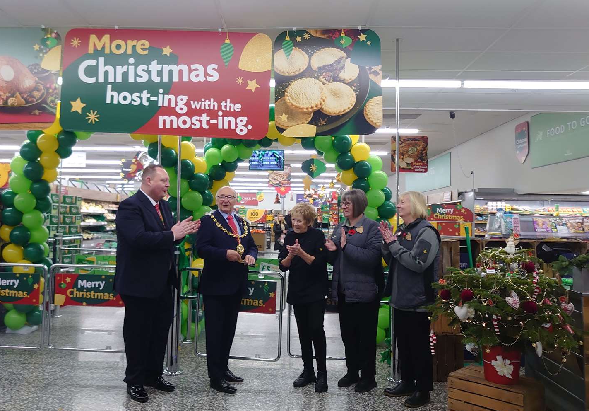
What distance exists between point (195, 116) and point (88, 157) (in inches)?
514

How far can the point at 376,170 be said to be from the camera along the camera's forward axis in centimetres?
521

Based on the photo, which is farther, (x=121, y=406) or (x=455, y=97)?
(x=455, y=97)

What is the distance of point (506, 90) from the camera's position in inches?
277

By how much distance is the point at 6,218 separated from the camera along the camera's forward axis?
4.99 meters

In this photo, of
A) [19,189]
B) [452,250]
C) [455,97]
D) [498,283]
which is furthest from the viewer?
[455,97]

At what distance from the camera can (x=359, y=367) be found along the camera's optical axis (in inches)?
140

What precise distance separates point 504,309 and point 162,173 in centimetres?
261

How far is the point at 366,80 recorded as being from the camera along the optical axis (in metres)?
3.66

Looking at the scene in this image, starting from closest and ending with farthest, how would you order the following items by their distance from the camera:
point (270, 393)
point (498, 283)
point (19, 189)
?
point (498, 283) < point (270, 393) < point (19, 189)

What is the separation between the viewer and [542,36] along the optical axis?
4.82 meters

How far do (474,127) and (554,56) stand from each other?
5.71m

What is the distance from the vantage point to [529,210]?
948 centimetres

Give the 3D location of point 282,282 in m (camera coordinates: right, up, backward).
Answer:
(-0.12, -0.74, -4.03)

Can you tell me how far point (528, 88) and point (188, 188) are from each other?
5.60 meters

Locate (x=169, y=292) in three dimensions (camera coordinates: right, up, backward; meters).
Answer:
(-1.02, -0.71, -3.41)

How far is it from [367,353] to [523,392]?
3.73ft

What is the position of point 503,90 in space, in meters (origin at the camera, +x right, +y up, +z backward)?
(3.47, 1.90, -7.09)

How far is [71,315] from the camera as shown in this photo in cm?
608

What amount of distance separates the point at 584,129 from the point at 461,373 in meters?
7.27

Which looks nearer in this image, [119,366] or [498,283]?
[498,283]

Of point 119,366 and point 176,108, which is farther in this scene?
point 119,366

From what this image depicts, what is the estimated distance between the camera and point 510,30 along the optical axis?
466 centimetres
